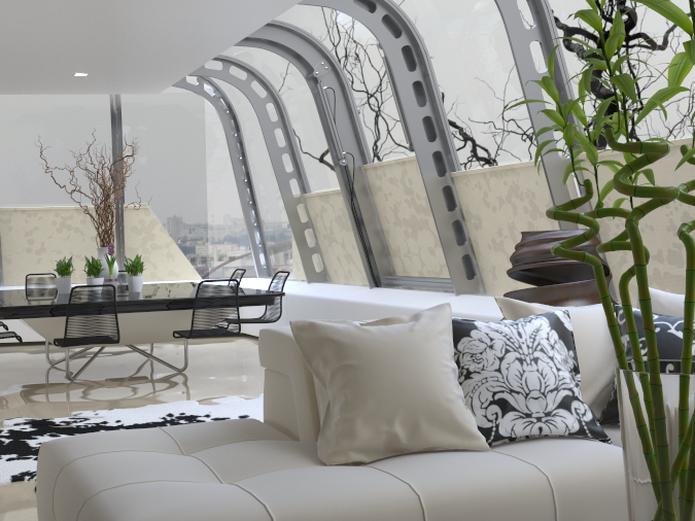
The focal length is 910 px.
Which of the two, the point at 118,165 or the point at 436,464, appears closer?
the point at 436,464

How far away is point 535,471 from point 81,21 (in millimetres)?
5186

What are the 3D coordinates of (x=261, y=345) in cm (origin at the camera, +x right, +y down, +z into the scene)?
(-36, 36, 383)

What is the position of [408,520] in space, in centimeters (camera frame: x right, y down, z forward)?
(17, 74, 265)

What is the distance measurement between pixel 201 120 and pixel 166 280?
2.16 meters

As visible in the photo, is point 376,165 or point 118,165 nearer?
point 376,165

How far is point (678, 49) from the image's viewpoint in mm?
5201

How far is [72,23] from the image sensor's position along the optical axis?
22.1 feet

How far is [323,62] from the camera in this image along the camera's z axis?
8.63 meters

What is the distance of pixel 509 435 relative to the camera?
3207 mm

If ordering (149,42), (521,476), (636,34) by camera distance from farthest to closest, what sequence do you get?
(149,42) → (636,34) → (521,476)

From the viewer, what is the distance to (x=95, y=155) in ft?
37.2

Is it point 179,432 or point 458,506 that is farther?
point 179,432

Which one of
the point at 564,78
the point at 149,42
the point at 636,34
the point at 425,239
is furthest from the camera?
the point at 425,239

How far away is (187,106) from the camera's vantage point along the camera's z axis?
11318 millimetres

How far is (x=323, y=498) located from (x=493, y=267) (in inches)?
197

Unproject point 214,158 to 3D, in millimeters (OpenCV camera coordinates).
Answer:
(-1712, -1320, 11653)

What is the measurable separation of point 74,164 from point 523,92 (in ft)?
23.0

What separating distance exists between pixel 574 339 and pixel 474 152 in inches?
152

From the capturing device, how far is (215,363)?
9.12 m

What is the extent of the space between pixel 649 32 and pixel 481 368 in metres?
2.94

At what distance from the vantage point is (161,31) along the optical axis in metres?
7.12

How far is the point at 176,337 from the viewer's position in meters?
7.80
